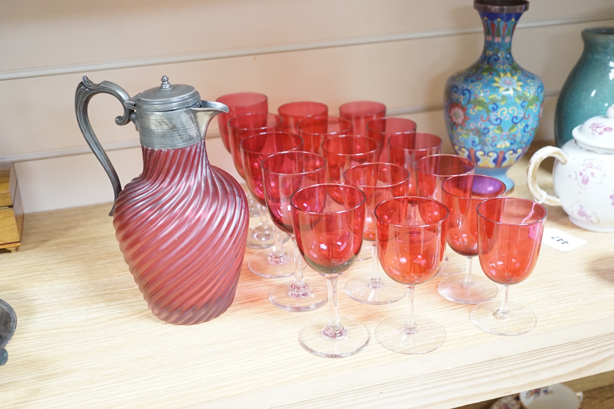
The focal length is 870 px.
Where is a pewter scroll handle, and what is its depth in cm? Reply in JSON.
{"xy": [88, 132], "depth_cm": 76.3}
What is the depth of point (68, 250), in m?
0.909
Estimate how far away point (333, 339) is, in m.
0.755
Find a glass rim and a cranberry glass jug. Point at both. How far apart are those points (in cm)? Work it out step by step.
Glass rim: at (420, 200), depth ≈ 75.2 cm
Cranberry glass jug: at (174, 203), depth ≈ 74.4 cm
Gap in the image plane ≈ 21.2 cm
Depth gap = 75.2 − 74.4 = 0.8 cm
Distance = √(gap in the image plane² + depth gap²) = √(21.2² + 0.8²) = 21.2 cm
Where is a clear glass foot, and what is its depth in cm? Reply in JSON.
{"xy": [334, 338], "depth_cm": 75.6}
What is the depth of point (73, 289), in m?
0.838
